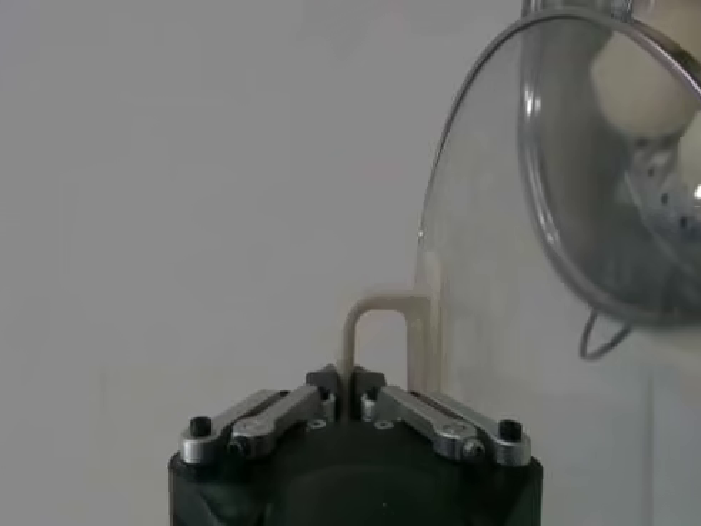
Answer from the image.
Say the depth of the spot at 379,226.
Estimated at 20 inches.

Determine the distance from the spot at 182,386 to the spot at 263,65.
Roughly 15 inches.

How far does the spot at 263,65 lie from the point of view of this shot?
20 inches, roughly.

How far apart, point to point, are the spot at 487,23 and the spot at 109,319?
I'd say 21 inches.

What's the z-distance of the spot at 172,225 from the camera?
Estimated at 20 inches.

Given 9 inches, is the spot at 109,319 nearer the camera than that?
No

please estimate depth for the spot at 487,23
20 inches, roughly.

